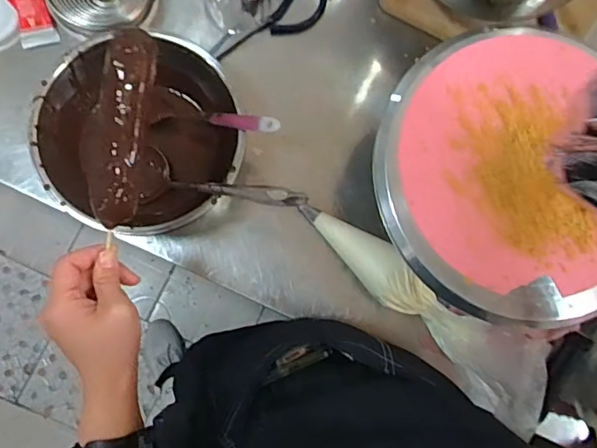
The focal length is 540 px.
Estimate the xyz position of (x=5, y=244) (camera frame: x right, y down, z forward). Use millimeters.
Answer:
(-719, 50, 1316)

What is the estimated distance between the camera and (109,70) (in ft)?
1.328

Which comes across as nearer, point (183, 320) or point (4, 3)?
point (4, 3)

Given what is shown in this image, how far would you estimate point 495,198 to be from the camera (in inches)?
19.83

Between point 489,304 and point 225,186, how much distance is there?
0.273m

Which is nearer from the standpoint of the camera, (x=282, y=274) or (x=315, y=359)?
(x=315, y=359)

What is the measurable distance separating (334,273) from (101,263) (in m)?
0.270

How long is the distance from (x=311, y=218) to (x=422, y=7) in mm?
292

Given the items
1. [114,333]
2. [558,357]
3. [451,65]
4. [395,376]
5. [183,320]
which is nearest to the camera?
[114,333]

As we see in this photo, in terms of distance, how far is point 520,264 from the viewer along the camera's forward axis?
1.653 ft

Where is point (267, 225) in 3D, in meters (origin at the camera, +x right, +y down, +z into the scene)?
(-0.036, 0.001, 0.613)

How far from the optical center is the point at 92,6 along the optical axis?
0.596m

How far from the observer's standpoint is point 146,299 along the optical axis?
134.2 cm

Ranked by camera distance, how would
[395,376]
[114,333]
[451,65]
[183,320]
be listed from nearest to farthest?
[114,333], [395,376], [451,65], [183,320]

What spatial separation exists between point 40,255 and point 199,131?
2.947 feet

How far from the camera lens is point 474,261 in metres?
0.506

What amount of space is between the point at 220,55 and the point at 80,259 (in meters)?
0.323

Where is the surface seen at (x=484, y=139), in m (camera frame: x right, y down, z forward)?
(0.175, -0.080, 0.512)

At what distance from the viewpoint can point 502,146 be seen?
512mm

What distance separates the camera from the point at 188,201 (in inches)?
23.26

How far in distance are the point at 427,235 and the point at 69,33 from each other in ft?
1.527

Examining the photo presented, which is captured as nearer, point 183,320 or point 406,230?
point 406,230

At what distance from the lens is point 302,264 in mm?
612
